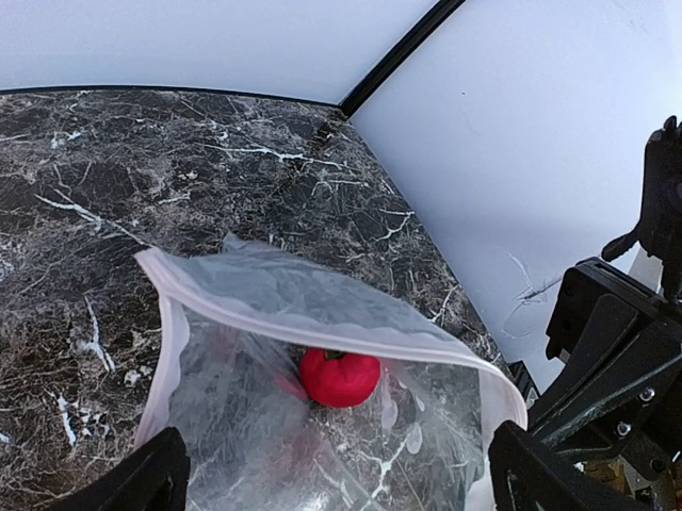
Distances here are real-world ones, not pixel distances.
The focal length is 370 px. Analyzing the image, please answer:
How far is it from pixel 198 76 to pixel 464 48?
54.1 centimetres

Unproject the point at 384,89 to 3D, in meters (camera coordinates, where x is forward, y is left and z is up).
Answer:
(0.803, -0.125, 0.397)

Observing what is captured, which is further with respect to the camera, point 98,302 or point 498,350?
point 498,350

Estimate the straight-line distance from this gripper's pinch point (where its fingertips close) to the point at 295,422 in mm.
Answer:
271

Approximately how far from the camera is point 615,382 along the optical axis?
0.095 m

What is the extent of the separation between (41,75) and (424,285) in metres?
0.676

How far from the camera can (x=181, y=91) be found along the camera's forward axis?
49.7 centimetres

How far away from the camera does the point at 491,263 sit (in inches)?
28.73

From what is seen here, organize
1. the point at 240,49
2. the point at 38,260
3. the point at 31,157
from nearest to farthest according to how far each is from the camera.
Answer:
the point at 38,260 → the point at 31,157 → the point at 240,49

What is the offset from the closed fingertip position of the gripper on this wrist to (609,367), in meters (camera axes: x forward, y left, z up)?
(0.007, -0.096, 0.015)

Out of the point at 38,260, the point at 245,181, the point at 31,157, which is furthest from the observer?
the point at 245,181

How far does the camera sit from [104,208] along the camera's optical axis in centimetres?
32.6

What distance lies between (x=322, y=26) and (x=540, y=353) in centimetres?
79.5

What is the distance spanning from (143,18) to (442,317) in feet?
2.139

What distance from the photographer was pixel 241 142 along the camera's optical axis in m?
0.513

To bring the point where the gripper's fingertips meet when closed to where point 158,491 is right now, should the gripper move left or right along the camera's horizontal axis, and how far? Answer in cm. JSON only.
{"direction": "left", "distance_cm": 4.8}

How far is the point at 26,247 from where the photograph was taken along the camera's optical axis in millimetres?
252

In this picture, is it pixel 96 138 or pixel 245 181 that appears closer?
pixel 96 138

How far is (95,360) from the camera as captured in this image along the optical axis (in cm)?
25.3

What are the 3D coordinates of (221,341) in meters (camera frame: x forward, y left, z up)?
(0.335, 0.106, -0.081)

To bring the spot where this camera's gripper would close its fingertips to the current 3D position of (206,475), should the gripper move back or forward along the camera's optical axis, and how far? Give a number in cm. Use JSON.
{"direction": "forward", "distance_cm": 16.7}

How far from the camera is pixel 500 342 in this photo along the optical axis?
74.5 cm

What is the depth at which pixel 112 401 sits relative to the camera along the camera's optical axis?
0.804 feet

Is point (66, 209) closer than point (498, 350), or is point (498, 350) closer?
point (66, 209)

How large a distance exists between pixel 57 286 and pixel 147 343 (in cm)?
9.9

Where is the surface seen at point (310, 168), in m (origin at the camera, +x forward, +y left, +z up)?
(0.588, 0.035, 0.145)

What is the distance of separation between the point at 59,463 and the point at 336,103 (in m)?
0.856
